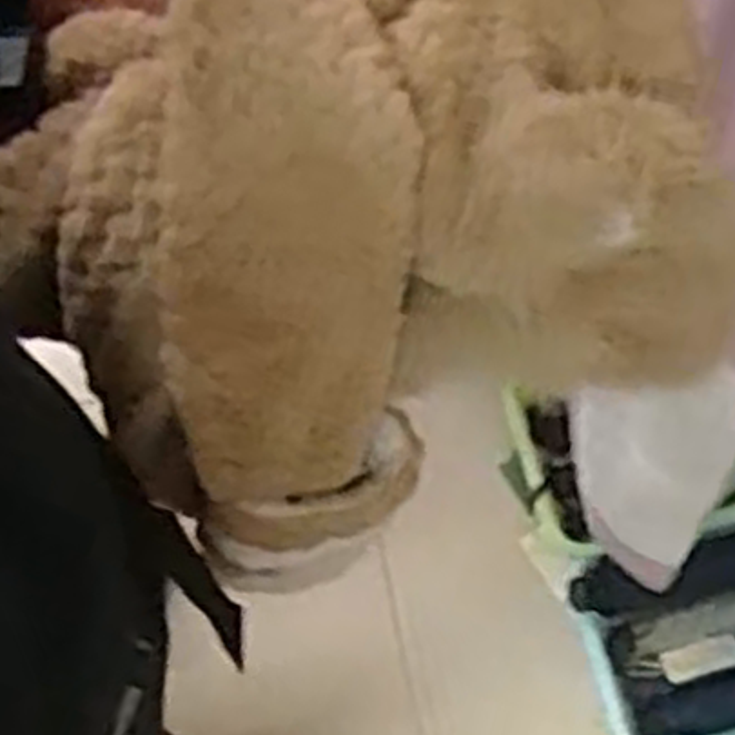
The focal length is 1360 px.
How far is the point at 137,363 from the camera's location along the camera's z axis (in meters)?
0.528

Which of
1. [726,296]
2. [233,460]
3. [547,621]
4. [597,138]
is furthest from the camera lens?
[547,621]

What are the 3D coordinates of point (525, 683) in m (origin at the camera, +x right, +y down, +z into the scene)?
(0.176, 0.351, 1.509)

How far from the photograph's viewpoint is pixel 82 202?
50.9 cm

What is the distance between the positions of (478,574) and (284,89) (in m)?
1.148

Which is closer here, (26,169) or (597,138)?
(597,138)

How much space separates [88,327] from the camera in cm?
53.5

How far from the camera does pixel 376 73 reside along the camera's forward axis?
472mm

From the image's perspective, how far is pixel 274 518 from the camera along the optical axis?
591 millimetres

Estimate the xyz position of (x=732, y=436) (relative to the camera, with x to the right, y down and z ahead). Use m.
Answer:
(0.273, 0.052, 1.011)

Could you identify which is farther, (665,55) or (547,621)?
(547,621)

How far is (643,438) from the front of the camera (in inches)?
44.05

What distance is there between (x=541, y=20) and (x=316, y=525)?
0.242 m

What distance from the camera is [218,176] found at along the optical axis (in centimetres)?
47.0

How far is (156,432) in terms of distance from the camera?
0.562 metres

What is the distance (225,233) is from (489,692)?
1140 mm

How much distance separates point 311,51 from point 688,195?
14.2 centimetres

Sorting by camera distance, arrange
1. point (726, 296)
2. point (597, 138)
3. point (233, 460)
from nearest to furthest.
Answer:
1. point (597, 138)
2. point (726, 296)
3. point (233, 460)

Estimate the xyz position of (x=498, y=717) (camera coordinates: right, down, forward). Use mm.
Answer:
(146, 390, 1511)

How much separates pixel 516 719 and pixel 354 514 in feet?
3.182

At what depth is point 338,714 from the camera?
1.562 metres

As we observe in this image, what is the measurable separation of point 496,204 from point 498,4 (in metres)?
0.075
